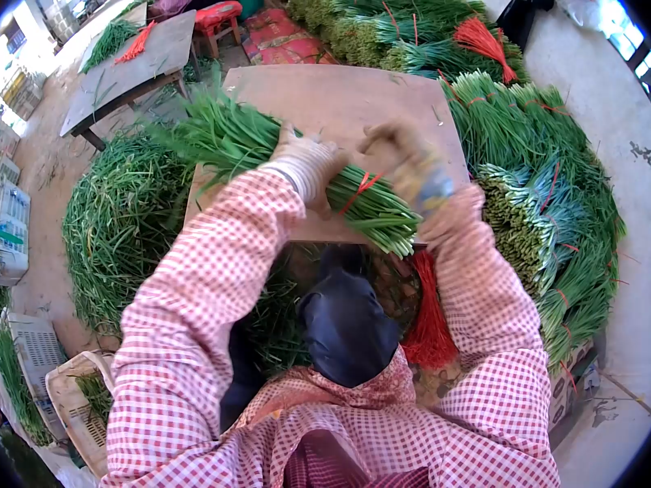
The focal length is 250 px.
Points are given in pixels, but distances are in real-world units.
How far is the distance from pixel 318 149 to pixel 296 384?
1.232 feet

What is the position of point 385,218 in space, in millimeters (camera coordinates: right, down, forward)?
(86, -36, 350)

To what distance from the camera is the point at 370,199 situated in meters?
0.35

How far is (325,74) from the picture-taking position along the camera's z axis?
1.738 ft

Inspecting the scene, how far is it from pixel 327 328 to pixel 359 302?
0.212ft

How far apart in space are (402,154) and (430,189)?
0.151 ft

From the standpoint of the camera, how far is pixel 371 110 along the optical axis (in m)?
0.50

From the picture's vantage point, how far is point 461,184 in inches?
18.83

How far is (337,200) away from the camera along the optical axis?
0.37 m

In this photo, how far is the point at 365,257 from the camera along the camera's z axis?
0.84 metres

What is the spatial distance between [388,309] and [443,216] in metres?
0.64

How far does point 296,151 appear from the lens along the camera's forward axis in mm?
296

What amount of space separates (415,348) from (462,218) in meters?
0.62

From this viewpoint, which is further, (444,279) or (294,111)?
(294,111)

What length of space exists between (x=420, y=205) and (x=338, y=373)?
28.0cm

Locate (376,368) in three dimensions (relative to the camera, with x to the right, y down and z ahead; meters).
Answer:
(0.082, 0.198, 0.358)

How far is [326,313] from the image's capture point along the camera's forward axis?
0.38 metres

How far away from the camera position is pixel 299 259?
0.85m

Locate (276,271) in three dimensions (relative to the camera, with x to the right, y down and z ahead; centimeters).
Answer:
(-16.1, 9.1, 81.1)
